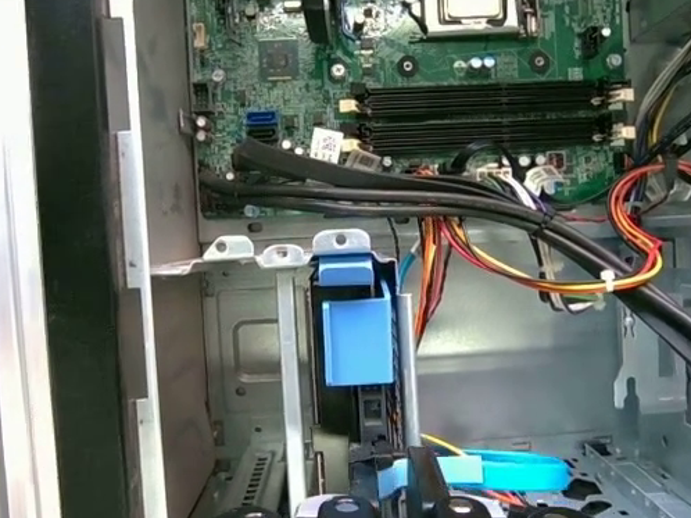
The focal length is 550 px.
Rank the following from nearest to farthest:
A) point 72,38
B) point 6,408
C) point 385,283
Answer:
point 72,38 → point 385,283 → point 6,408

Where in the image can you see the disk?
(355, 343)

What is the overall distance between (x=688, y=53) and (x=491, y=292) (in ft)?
0.561

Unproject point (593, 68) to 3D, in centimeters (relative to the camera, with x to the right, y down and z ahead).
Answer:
(14.2, -10.9, 30.8)

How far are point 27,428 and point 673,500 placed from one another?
35.7 centimetres

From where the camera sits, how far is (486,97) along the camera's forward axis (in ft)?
0.988

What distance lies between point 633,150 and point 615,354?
12.3cm

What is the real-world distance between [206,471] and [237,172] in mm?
159

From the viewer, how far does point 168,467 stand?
0.752ft

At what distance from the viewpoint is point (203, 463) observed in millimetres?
284

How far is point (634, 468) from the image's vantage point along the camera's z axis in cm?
30.5

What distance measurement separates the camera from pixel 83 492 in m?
0.153

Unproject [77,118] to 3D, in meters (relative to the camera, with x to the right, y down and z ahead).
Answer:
(-0.072, -0.038, 0.148)

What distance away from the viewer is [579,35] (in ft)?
1.005

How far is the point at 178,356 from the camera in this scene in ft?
0.869

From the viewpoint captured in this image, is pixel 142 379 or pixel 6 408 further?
pixel 6 408

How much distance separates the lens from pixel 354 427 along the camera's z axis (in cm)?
17.5

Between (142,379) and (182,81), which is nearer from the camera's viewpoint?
(142,379)
